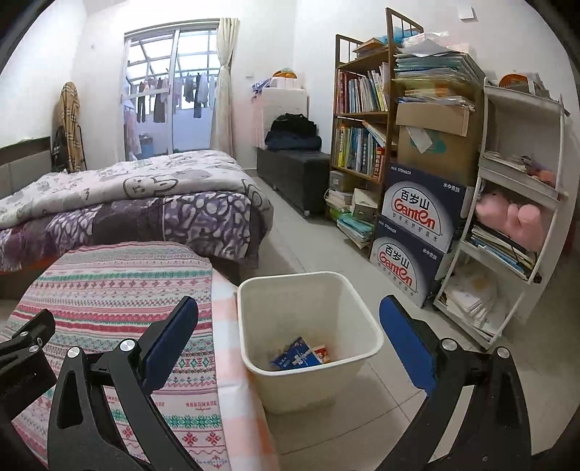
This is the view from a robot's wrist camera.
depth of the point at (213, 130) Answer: Approximately 223.2 cm.
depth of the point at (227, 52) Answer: Approximately 184.2 cm.
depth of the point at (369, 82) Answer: Approximately 82.6 cm.
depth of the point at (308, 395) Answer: Approximately 32.6 cm.
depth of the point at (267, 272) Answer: Approximately 91.3 cm.
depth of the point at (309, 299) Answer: Approximately 48.3 cm.
